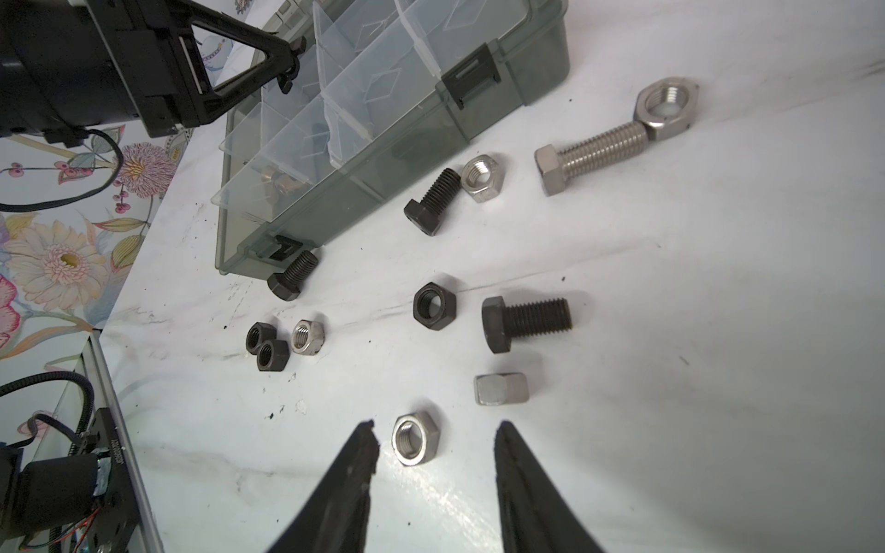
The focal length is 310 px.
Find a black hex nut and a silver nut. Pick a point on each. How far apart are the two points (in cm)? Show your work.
Black hex nut: at (434, 321), depth ≈ 17.8 cm
Silver nut: at (416, 432), depth ≈ 17.7 cm
Gap across the image ≈ 6.1 cm
Depth gap = 17.8 − 17.7 = 0.1 cm
Straight-line distance = √(gap across the image² + depth gap²) = √(6.1² + 0.1²) = 6.1 cm
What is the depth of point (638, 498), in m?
0.123
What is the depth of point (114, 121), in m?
0.182
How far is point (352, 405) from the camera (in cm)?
20.8
